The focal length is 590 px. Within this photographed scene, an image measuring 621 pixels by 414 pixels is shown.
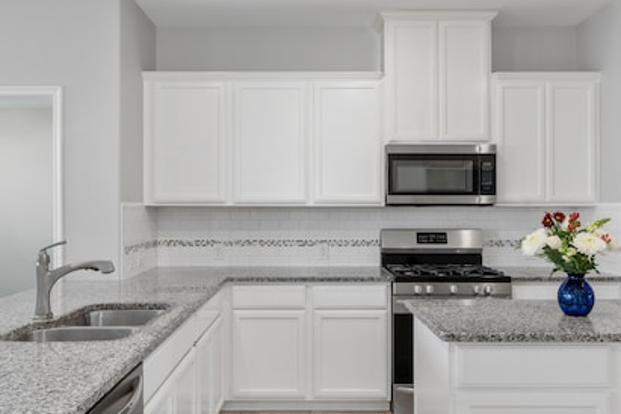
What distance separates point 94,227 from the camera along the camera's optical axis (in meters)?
3.65

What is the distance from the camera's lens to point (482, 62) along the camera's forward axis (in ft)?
13.2

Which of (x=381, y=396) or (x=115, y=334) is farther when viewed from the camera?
(x=381, y=396)

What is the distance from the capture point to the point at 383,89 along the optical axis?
410 cm

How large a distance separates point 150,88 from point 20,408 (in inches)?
129

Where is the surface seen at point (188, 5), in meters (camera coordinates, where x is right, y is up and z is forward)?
(-0.81, 1.34, 4.07)

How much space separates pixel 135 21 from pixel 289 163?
4.47 ft

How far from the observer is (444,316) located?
7.25ft

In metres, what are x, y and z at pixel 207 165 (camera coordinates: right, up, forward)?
(-0.71, 0.28, 4.17)

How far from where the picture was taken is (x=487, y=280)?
3653 mm

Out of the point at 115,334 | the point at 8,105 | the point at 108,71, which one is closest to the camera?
the point at 115,334

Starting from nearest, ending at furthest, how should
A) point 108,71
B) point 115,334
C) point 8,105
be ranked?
1. point 115,334
2. point 108,71
3. point 8,105

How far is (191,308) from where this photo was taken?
2.55 metres

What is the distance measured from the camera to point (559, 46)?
4439mm

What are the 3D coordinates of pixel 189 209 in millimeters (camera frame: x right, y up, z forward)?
(-902, -22, 4497)

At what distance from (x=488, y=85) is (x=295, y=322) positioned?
209 centimetres

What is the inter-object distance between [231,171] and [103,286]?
3.97 feet

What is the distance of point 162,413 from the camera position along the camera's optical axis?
6.82 ft

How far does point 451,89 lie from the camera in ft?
13.2

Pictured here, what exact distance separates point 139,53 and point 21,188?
4217 millimetres

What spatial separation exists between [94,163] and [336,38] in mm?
1971

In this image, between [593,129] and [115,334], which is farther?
[593,129]

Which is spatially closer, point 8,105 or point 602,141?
point 602,141
